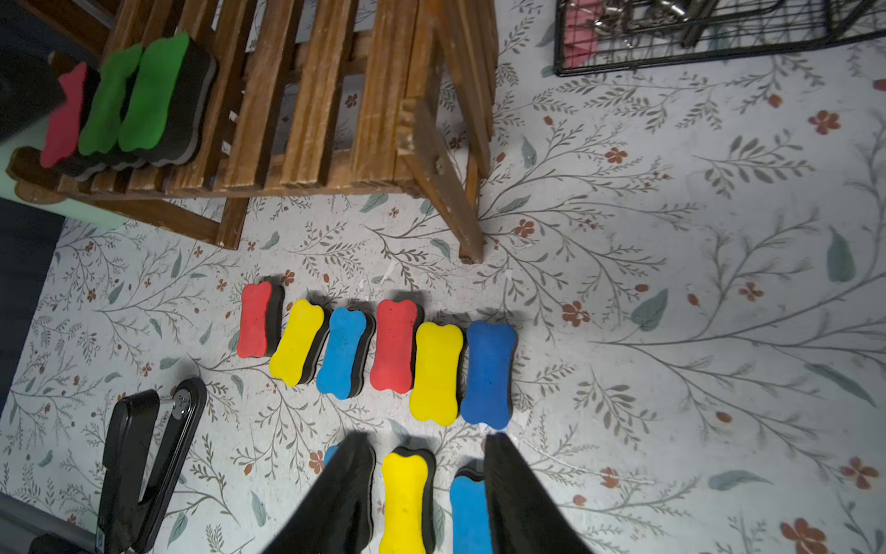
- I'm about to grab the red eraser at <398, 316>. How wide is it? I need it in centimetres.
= 3.3
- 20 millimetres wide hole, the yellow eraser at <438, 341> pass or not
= no
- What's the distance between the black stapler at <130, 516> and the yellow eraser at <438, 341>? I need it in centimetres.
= 33.9
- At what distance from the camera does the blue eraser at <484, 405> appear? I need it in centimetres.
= 22.7
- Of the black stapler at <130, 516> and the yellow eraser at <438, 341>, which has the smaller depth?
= yellow eraser
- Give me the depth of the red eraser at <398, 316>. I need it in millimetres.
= 264
